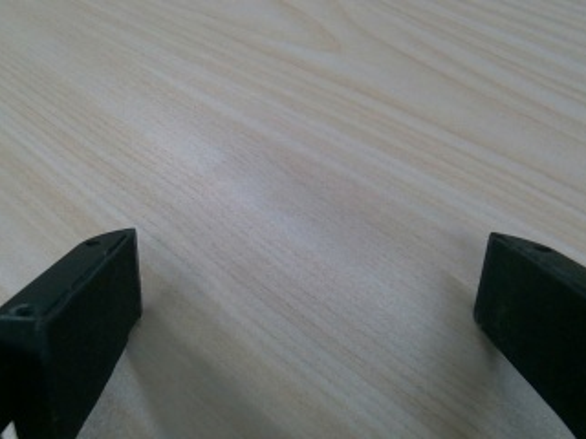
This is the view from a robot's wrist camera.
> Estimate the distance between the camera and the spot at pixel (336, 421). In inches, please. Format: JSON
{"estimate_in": 3.5}
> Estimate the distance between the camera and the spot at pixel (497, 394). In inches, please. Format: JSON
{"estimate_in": 3.7}
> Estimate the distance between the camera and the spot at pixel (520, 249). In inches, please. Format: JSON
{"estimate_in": 3.0}
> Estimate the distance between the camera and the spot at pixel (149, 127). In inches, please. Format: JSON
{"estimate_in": 5.0}
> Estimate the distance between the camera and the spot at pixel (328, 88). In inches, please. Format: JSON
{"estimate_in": 5.5}
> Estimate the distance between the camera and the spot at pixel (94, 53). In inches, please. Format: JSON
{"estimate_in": 5.6}
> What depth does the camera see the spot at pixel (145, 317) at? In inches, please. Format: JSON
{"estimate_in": 3.9}
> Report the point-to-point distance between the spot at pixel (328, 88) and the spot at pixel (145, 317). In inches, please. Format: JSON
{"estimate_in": 3.7}
